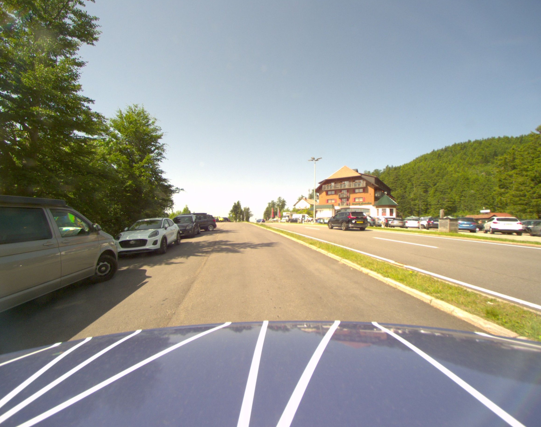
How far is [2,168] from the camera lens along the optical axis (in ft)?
19.2

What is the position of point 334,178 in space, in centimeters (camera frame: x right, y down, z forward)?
(2164, -1182, 7203)

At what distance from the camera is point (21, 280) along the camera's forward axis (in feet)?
10.5

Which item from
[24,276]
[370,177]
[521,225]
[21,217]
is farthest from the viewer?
[370,177]

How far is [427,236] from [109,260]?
52.5 feet

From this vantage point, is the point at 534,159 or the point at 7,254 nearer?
the point at 7,254

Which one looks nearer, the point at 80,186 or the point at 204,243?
the point at 80,186

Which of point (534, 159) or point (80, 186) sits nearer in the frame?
point (80, 186)

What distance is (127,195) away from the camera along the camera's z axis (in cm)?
1227

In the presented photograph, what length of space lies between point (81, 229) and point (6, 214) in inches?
63.1

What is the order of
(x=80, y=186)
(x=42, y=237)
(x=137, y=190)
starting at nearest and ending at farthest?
(x=42, y=237) < (x=80, y=186) < (x=137, y=190)

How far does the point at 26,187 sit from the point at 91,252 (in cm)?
344

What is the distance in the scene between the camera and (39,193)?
718cm

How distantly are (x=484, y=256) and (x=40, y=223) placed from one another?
12.1 metres

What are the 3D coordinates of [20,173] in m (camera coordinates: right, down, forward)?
(-7.60, -1.21, 6.30)

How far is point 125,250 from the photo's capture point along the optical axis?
7.70 metres

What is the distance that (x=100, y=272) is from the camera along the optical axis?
5.04m

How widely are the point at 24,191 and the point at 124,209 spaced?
23.2ft

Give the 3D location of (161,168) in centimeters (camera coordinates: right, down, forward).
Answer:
(-924, -382, 1779)

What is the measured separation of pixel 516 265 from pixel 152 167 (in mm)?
18220

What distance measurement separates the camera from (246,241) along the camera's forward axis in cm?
1211

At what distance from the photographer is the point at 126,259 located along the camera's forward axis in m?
8.77

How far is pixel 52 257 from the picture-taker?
382 centimetres
